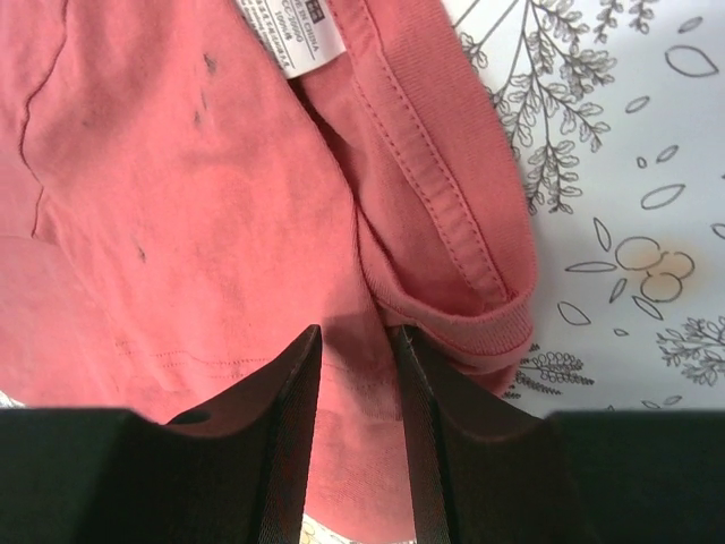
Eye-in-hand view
Operator: After a 90 millimetres push forward along its pointing axis, is the end effector still shy of the white label at (296,28)?
Robot: No.
Operator: Tell me whether the rose-red cloth at (202,206) sits left of the fingers.
Robot: Yes.
Operator: Looking at this photo, what's the depth of the rose-red cloth at (202,206)?
Robot: Roughly 174 millimetres.
Operator: Does the end effector need a leftward or rightward shift to align with the white label at (296,28)?
Robot: Left.
